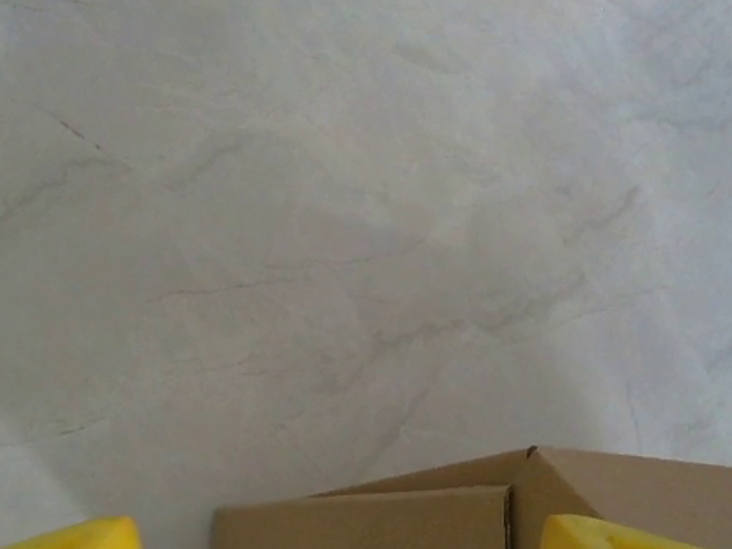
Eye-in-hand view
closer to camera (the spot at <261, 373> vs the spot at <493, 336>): spot at <261, 373>
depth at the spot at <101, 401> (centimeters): 22.2
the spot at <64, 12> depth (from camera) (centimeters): 25.8
